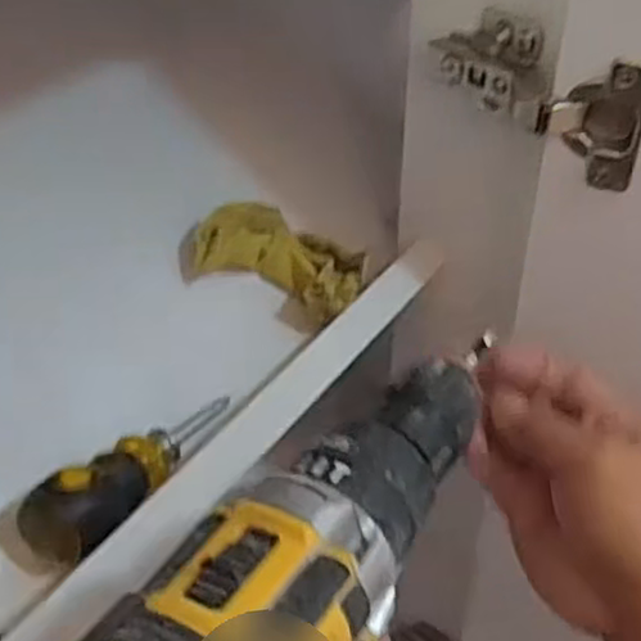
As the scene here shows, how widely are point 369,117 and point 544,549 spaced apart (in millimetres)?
352

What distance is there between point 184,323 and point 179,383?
0.030m

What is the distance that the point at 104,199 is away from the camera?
1.434 feet

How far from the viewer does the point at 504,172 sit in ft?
1.513

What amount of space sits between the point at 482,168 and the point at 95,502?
0.253 meters

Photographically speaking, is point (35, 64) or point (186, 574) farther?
point (35, 64)

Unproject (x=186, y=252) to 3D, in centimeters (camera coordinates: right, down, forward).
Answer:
(-6.4, -3.3, 45.4)

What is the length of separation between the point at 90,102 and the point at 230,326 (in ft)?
0.405

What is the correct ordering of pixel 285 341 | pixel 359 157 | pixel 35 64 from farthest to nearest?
1. pixel 359 157
2. pixel 285 341
3. pixel 35 64

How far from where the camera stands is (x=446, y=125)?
462 mm

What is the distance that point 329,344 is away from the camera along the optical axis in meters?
0.436

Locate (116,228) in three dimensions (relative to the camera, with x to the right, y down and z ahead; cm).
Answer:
(-9.4, -4.3, 43.9)

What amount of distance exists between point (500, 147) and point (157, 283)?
0.185 meters

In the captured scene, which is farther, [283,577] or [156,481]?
[156,481]

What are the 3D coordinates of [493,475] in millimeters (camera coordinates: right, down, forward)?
(79, 71, 396)

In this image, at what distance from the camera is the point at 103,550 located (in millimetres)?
341

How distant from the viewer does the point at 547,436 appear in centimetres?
36.3

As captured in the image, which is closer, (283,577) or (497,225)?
(283,577)

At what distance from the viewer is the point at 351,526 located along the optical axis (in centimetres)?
25.4

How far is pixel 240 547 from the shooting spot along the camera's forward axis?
0.255 m

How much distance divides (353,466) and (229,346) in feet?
0.638

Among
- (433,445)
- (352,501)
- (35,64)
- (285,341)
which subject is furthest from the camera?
(285,341)

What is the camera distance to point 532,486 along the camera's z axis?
0.385 m
